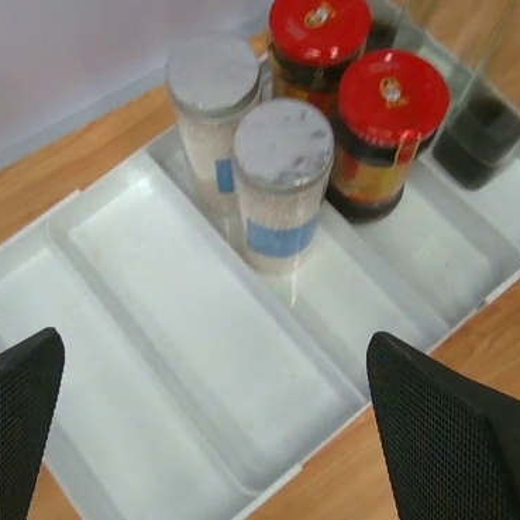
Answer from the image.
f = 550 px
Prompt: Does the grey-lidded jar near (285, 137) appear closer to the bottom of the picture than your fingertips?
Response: no

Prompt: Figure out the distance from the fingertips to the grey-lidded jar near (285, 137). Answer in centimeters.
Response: 19.3 cm

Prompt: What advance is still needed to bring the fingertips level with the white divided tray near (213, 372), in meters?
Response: 0.136 m

